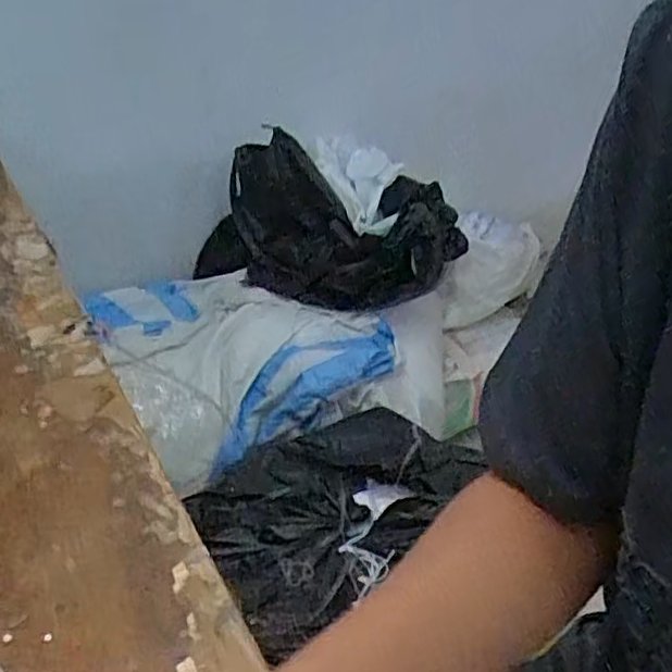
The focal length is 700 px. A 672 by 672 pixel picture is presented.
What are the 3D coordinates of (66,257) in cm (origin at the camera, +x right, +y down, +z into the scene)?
(-52.0, -15.2, 135.0)

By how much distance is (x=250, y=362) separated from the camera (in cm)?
116.7

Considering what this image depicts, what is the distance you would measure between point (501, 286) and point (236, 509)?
0.832 metres

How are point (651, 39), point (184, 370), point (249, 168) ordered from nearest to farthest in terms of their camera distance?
point (651, 39)
point (184, 370)
point (249, 168)

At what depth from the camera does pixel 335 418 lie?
1093 mm

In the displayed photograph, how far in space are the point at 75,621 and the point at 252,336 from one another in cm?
83.4

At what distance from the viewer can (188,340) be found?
124.7 centimetres

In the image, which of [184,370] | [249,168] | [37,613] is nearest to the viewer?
[37,613]

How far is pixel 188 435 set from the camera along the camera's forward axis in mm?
1047

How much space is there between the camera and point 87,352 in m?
0.573

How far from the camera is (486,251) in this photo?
144.2 centimetres

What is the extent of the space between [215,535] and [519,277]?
93.1 cm

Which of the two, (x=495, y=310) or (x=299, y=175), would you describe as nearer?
(x=299, y=175)

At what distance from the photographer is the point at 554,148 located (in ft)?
5.521

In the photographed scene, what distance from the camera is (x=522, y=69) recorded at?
4.811ft

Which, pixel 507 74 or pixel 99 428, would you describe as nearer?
pixel 99 428

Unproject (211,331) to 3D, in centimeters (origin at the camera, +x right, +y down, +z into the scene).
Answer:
(-22.5, -0.9, 126.1)

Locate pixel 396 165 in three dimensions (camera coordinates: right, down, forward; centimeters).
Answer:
(12.4, -34.9, 143.3)

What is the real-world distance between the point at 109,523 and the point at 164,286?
0.981 metres

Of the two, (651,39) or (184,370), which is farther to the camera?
(184,370)

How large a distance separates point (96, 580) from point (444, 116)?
123.0 cm

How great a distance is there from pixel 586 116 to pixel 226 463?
122.7 centimetres

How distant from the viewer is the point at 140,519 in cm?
43.6
